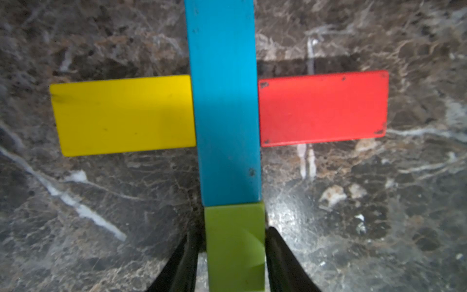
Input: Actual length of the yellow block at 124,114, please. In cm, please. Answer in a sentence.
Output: It's 5.9 cm long.
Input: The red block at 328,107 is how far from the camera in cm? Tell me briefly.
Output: Roughly 7.5 cm from the viewpoint.
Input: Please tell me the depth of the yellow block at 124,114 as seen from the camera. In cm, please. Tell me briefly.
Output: Close to 7.2 cm.
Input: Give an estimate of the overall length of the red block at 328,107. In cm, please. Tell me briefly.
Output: Around 6.0 cm, longest side.
